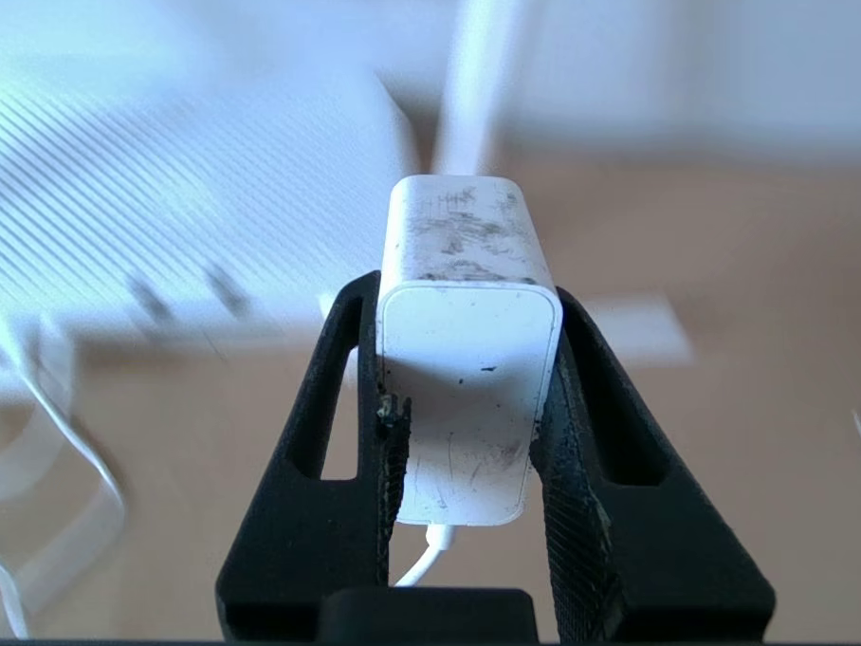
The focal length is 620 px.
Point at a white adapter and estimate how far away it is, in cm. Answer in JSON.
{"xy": [468, 353], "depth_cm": 10.3}
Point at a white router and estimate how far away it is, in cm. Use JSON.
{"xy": [155, 221], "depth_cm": 26.2}
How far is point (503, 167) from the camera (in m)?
0.33
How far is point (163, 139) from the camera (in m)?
0.28
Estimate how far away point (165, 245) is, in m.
0.26
